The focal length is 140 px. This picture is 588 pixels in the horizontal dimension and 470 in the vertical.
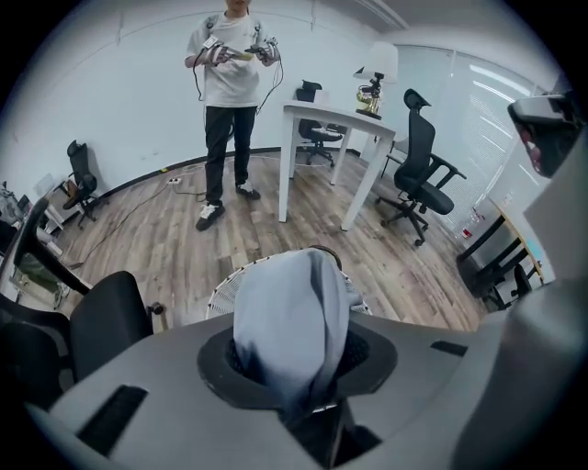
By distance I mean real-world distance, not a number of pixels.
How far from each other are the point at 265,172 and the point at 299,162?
0.63 metres

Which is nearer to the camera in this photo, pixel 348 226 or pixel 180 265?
pixel 180 265

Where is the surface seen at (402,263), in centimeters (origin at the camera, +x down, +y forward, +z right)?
(20.3, 96.5, 87.6)

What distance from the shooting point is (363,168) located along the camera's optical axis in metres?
2.20

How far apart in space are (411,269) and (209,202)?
1.69 m

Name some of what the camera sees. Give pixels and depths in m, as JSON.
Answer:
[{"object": "white table", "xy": [340, 120], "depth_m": 0.502}]

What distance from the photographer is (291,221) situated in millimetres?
1092

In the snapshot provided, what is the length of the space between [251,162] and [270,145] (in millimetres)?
589

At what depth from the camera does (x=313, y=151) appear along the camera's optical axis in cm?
202.5

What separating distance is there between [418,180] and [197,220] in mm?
1833

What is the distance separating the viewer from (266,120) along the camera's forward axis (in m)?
1.77

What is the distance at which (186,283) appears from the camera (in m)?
0.69

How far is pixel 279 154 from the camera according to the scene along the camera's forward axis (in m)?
2.12

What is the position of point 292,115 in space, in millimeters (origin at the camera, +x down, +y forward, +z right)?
(-561, 508, -12)

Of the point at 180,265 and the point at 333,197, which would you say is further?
the point at 333,197

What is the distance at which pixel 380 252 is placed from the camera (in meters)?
1.01

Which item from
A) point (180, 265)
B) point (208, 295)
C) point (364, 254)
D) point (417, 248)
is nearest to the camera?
point (208, 295)

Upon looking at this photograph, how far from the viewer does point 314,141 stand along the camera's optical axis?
1.93m
